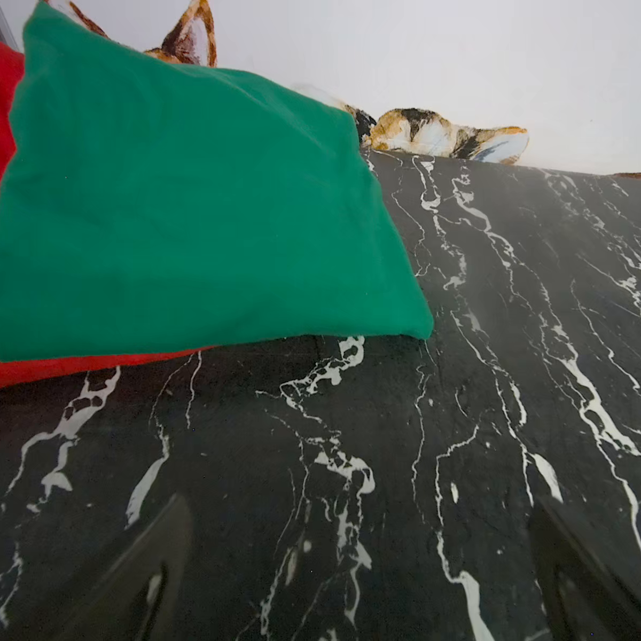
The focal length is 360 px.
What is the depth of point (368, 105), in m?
0.390
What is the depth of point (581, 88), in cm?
39.7
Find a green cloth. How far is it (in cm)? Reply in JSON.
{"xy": [192, 219], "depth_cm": 18.4}
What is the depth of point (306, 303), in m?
0.185
